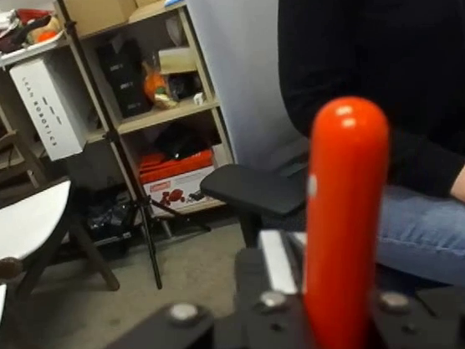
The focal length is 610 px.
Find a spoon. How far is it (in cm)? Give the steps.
Pixel: (345, 237)
Endpoints: (304, 246), (375, 251)
Span in the image = sqrt((375 - 304)^2 + (251 - 246)^2) = 71 px
Physical span: about 1.3 cm
Depth = focal length * physical span / span in the image = 610 * 1.3 / 71 = 11.2 cm
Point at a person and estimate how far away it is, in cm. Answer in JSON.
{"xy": [408, 26], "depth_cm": 93.2}
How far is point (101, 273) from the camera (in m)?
2.273
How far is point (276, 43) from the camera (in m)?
1.209
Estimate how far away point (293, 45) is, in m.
1.003
